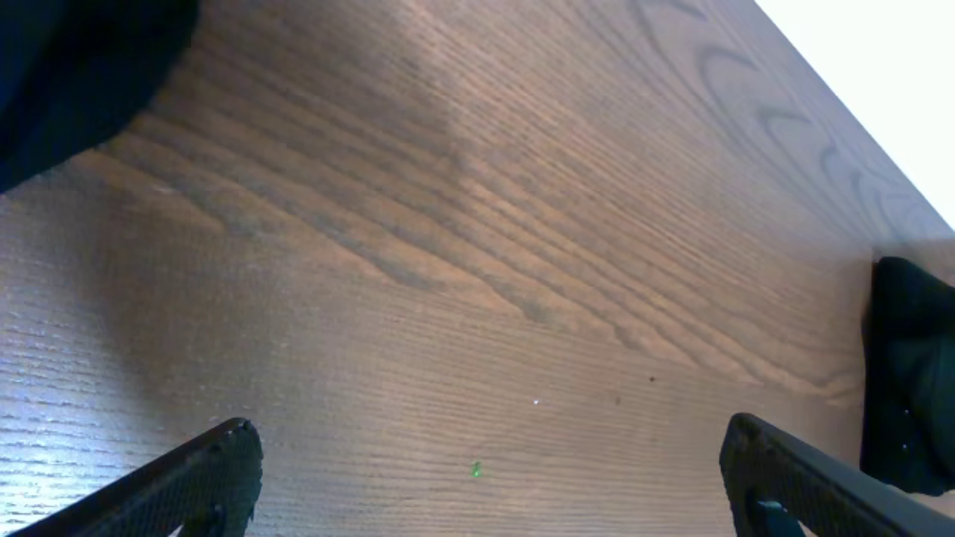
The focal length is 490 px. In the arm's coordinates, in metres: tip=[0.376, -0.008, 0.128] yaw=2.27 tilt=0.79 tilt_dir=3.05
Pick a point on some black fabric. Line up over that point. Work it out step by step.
Black fabric: pixel (87, 49)
Going straight down, the gripper lands at: (289, 363)
Offset right in the picture: about -0.072 m
Offset up in the picture: about 0.105 m
Picture right, in the arm's axes = (cos(yaw), sin(yaw)) = (cos(2.27), sin(2.27)) = (-0.644, 0.765)
Picture up, in the arm's axes = (-sin(yaw), cos(yaw)) = (-0.765, -0.644)
Move = offset right * picture right + offset up * picture up = -0.072 * (-0.644, 0.765) + 0.105 * (-0.765, -0.644) = (-0.034, -0.123) m
New position = tip + move = (0.376, -0.008) + (-0.034, -0.123) = (0.342, -0.131) m
Length of the move = sqrt((-0.034)^2 + (-0.123)^2) = 0.128 m
Lined up before moving (within 0.02 m)? 0.128 >= 0.02, so no
